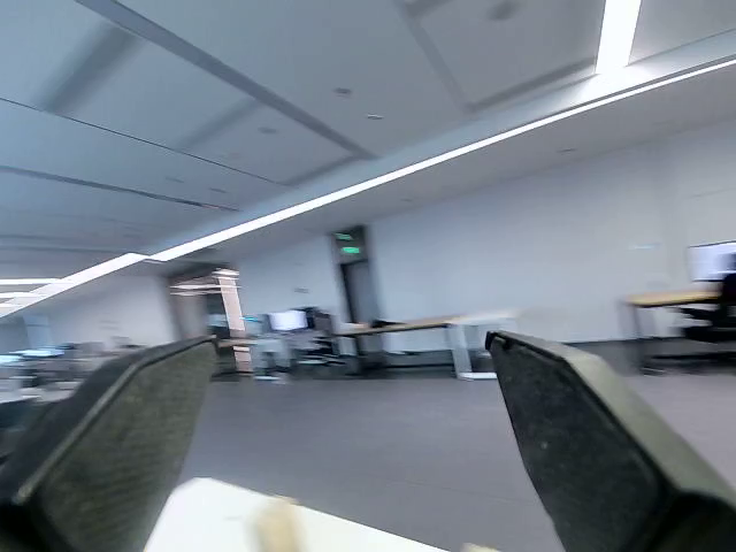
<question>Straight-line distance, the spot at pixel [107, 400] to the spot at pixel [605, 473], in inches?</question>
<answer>~3.3 in</answer>
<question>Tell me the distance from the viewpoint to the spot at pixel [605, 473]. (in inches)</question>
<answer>Around 2.2 in.</answer>
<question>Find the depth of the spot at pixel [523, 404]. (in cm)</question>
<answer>Around 7.9 cm.</answer>
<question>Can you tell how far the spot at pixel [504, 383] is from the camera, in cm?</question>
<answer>Approximately 9.1 cm.</answer>
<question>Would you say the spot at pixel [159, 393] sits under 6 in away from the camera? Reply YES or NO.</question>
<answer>YES</answer>
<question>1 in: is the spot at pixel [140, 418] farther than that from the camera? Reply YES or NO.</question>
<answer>YES</answer>
